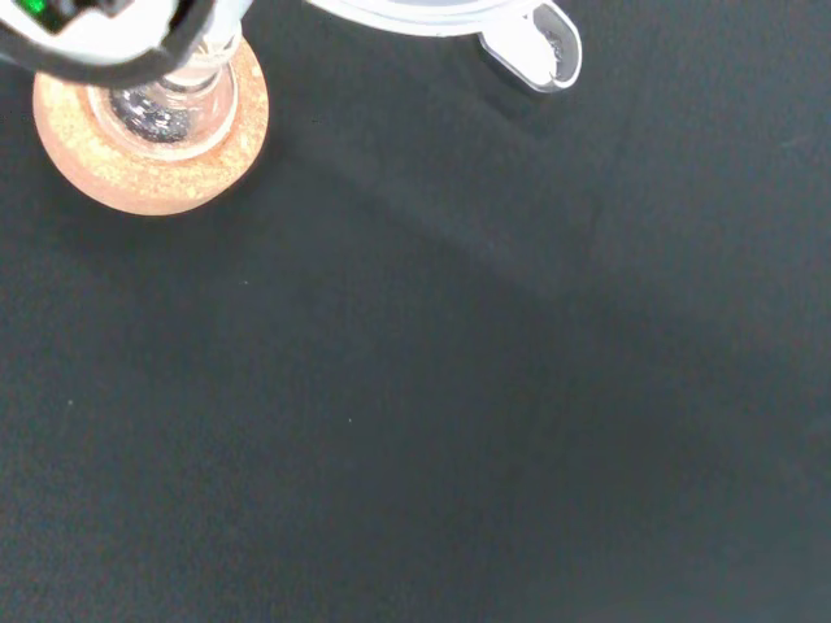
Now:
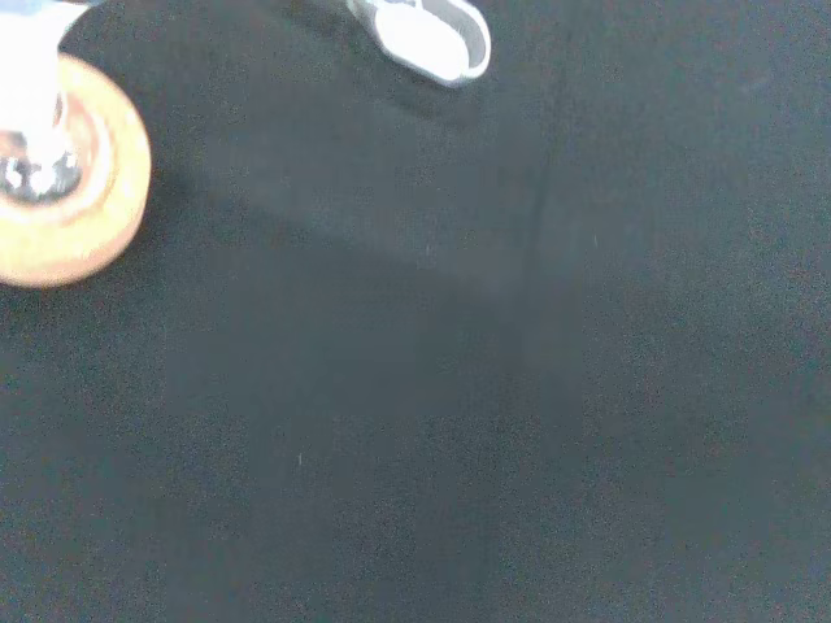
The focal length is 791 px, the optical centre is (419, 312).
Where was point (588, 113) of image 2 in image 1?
[650, 141]
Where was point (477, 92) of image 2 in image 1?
[559, 102]
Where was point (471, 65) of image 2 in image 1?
[560, 78]
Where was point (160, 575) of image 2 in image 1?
[209, 518]
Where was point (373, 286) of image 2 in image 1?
[438, 272]
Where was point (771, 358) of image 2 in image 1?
[766, 398]
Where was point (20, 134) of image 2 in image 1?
[178, 75]
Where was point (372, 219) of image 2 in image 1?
[446, 208]
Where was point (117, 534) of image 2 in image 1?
[175, 472]
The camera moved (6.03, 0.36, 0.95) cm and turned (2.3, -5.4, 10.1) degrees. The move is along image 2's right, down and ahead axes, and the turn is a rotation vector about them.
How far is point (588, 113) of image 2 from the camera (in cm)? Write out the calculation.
In image 1: (650, 141)
Lens distortion: small
With the camera's turn undone = (650, 141) rotated by (-2.3, 5.4, -10.1) degrees = (699, 124)
Disparity in x = 699 − 588 = 111 px
Pixels from centre = 699 − 419 = 280 px
Depth = (focal length × move right − pixels from centre × move ahead) ÷ disparity = (791 × 6.03 − 280 × 0.95) ÷ 111 = (4769.73 − 266) ÷ 111 = 4503.73 ÷ 111 = 40.6 cm
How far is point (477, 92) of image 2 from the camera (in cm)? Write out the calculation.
In image 1: (559, 102)
Lens distortion: small
With the camera's turn undone = (559, 102) rotated by (-2.3, 5.4, -10.1) degrees = (598, 104)
Disparity in x = 598 − 477 = 121 px
Pixels from centre = 598 − 419 = 179 px
Depth = (focal length × move right − pixels from centre × move ahead) ÷ disparity = (791 × 6.03 − 179 × 0.95) ÷ 121 = (4769.73 − 170.05) ÷ 121 = 4599.68 ÷ 121 = 38.0 cm
